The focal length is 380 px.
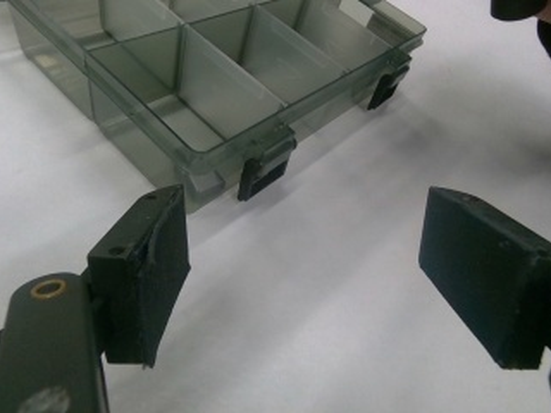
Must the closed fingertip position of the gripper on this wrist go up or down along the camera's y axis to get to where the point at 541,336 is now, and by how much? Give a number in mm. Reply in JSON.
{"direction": "down", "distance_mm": 19}

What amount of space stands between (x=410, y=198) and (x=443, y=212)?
0.13 meters

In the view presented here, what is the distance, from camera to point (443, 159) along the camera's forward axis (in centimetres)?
23.6

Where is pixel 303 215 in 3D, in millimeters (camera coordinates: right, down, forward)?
(13, 4, 177)

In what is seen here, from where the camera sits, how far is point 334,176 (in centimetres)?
19.9

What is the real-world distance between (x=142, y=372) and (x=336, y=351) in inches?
2.80

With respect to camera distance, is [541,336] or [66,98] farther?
[66,98]

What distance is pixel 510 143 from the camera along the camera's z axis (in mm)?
271

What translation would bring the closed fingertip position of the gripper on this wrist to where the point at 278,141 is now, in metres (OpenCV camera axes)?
(-0.006, -0.028, 0.039)

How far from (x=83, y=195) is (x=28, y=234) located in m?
0.03

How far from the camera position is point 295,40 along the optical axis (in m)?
0.19

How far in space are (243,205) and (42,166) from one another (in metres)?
0.09

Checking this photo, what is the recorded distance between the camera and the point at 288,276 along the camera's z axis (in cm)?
15.7

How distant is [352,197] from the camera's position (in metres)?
0.19

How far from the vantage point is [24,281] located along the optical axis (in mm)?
125

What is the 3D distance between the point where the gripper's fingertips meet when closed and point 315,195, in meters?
0.08

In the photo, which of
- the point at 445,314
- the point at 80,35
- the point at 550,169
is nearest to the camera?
the point at 445,314

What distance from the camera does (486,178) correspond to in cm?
23.9

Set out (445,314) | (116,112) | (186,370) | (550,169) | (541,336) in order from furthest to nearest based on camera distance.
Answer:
(550,169) > (445,314) > (116,112) > (186,370) > (541,336)

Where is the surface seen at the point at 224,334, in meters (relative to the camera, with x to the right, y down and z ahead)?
(-0.018, 0.047, 0.135)

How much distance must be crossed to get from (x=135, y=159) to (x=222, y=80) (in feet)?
0.17

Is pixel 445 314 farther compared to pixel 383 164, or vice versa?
pixel 383 164

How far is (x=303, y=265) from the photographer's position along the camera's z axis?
0.16 m

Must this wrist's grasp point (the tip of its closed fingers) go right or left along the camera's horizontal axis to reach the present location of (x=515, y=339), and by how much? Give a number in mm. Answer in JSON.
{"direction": "right", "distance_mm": 32}

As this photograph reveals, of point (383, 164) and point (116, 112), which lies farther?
point (383, 164)

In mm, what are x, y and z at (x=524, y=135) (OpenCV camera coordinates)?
(187, -54, 284)

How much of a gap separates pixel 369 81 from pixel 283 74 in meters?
0.05
